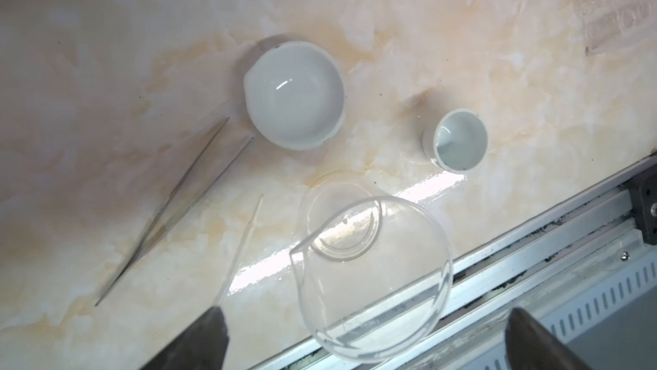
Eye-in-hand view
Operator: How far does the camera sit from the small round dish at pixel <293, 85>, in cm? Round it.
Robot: 21 cm.
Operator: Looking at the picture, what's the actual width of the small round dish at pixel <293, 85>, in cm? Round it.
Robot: 6 cm.
